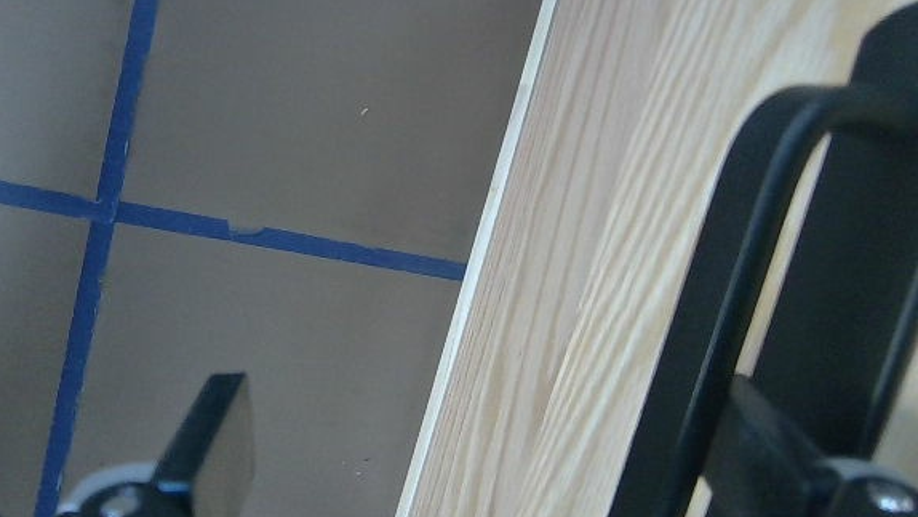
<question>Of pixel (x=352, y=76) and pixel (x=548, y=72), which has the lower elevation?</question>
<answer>pixel (x=352, y=76)</answer>
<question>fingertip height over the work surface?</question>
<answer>about 0.22 meters</answer>
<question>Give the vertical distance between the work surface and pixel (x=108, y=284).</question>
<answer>about 0.00 meters</answer>
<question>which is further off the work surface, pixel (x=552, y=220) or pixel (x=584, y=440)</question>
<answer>pixel (x=584, y=440)</answer>
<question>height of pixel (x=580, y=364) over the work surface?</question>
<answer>about 0.13 meters</answer>
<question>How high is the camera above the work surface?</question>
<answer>about 0.36 meters</answer>
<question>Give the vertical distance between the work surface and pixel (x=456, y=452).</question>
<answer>about 0.05 meters</answer>
